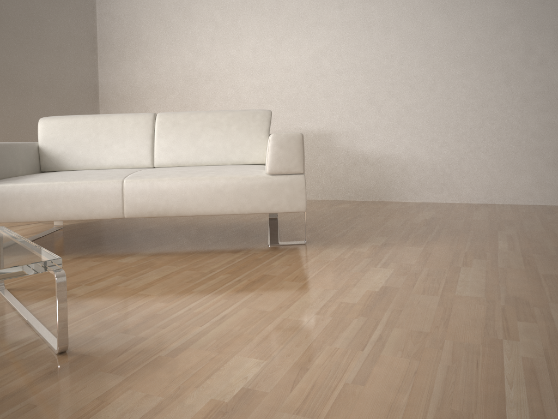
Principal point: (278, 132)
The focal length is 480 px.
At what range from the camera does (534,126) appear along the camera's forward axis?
137 inches

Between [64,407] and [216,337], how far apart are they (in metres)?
0.43

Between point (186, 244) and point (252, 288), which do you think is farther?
point (186, 244)

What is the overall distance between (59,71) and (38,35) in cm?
39

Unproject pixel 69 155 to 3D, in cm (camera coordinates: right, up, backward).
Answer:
(-128, -14, -291)

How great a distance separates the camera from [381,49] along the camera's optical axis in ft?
12.9

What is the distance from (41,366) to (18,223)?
100 inches

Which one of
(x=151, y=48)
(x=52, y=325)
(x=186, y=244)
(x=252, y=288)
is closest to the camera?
(x=52, y=325)

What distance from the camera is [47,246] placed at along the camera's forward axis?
263cm

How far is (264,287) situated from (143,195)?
2.77 feet

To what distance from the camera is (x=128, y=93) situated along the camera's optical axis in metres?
5.02

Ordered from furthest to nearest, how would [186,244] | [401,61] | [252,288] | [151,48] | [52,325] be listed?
[151,48]
[401,61]
[186,244]
[252,288]
[52,325]

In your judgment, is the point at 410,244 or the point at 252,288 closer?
the point at 252,288

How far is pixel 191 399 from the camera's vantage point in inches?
40.4

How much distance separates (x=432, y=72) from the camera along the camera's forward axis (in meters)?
3.76

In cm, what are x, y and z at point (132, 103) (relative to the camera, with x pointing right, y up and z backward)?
(-153, 30, -499)

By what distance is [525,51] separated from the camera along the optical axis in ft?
11.5

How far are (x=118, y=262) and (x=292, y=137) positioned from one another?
100 centimetres

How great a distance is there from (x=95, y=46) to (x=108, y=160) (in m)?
2.68

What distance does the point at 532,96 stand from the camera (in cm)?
348

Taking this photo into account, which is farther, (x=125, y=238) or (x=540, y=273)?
(x=125, y=238)

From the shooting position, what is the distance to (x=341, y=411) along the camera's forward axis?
962 mm

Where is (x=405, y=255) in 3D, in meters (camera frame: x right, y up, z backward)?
(0.57, -0.56, -2.17)
